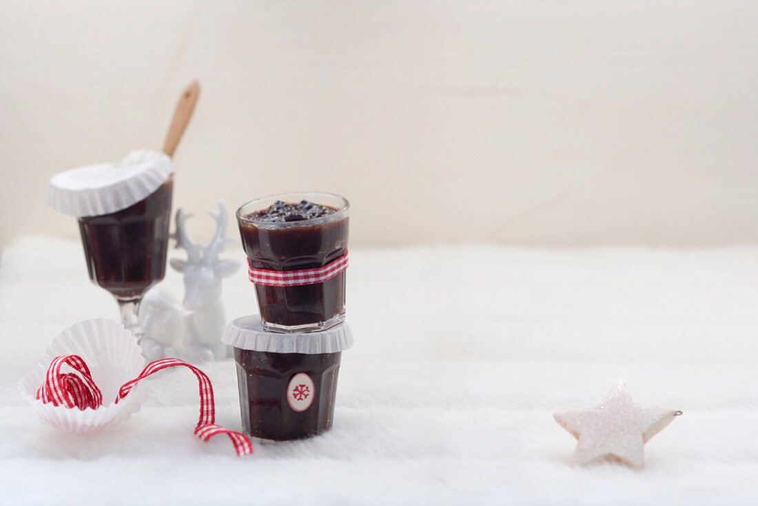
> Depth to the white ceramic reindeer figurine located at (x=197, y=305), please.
Roughly 89 centimeters
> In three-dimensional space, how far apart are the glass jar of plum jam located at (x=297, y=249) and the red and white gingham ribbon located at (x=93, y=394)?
Roughly 16 centimeters
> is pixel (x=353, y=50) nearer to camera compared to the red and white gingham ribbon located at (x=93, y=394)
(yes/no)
No
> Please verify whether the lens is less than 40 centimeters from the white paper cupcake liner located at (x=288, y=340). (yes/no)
No
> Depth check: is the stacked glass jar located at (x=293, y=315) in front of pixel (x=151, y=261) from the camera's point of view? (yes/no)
Yes
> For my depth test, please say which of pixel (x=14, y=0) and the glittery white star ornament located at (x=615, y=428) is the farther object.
Pixel (x=14, y=0)
